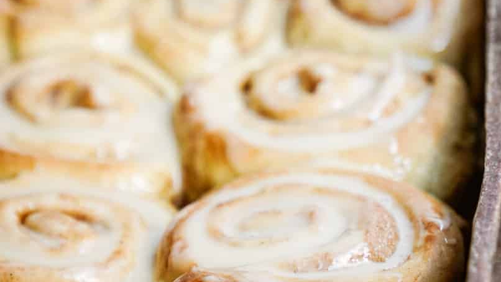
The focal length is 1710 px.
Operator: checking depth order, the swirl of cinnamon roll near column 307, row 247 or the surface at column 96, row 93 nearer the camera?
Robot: the swirl of cinnamon roll near column 307, row 247
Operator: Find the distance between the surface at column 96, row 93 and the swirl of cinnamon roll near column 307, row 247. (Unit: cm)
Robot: roughly 11.8 cm
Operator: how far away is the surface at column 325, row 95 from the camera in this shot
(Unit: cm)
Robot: roughly 54.3 cm
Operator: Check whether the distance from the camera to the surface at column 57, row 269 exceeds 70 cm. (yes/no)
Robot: no
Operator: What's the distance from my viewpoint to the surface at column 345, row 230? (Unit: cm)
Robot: roughly 48.5 cm
